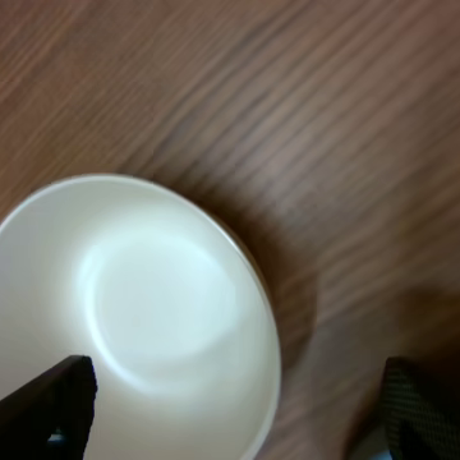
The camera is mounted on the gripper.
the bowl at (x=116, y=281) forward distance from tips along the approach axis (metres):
0.15
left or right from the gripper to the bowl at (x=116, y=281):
left
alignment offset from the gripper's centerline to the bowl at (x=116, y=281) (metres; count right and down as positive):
[-0.07, 0.07]
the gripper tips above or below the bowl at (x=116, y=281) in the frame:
below
